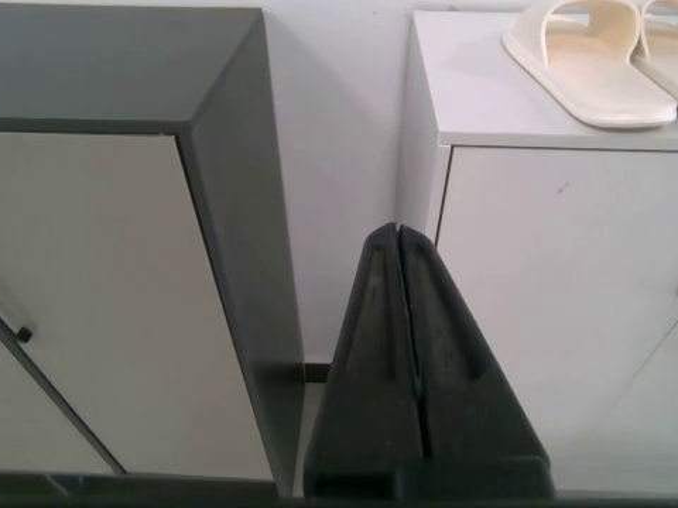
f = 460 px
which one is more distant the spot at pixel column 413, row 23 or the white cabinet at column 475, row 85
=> The spot at pixel column 413, row 23 is more distant.
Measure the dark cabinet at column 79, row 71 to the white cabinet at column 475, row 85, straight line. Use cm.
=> 27.5 centimeters or so.
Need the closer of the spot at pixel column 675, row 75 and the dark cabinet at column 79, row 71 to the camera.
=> That's the spot at pixel column 675, row 75.
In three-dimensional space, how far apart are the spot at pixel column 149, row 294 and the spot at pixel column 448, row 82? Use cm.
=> Best guess: 28.2 centimeters.
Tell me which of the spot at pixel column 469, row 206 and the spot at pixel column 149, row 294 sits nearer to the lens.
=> That's the spot at pixel column 469, row 206.
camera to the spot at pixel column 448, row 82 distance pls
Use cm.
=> The spot at pixel column 448, row 82 sits about 31.1 centimeters away.
